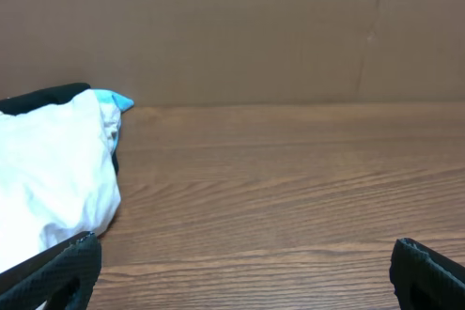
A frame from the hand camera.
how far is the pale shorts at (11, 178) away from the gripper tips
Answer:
11.4 in away.
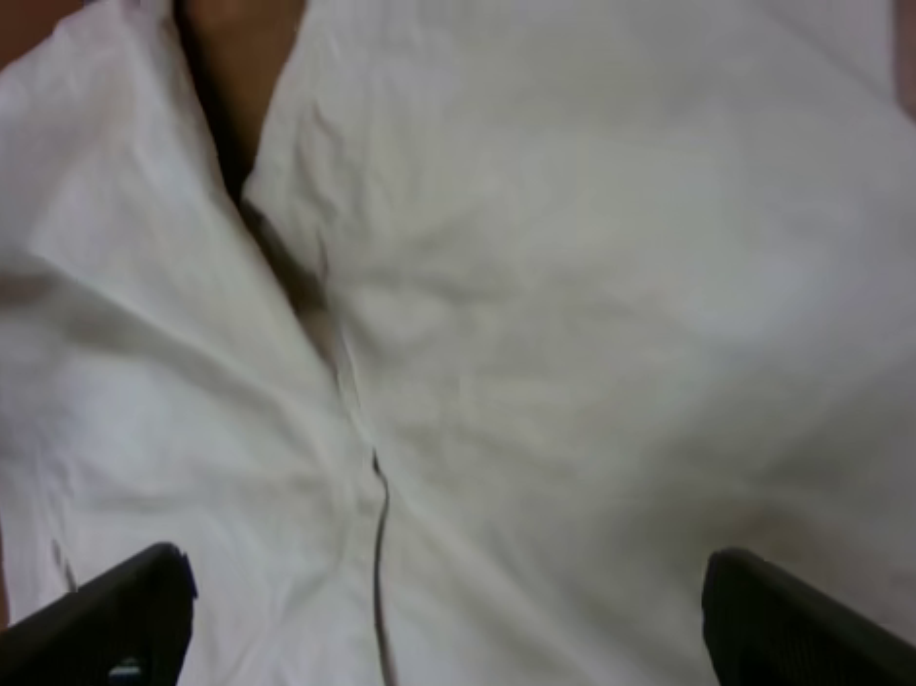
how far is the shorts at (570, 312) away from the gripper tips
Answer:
7.2 in away.
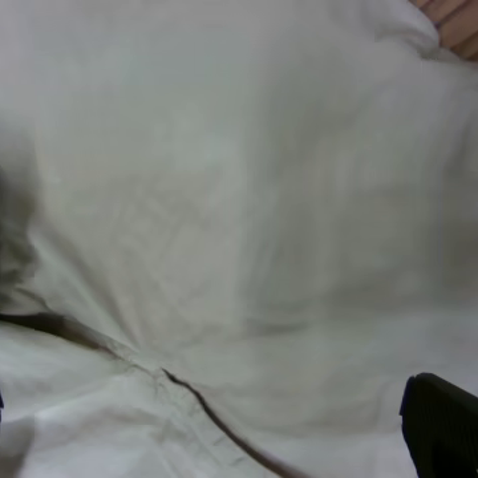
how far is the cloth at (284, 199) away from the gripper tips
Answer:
5.9 in away.
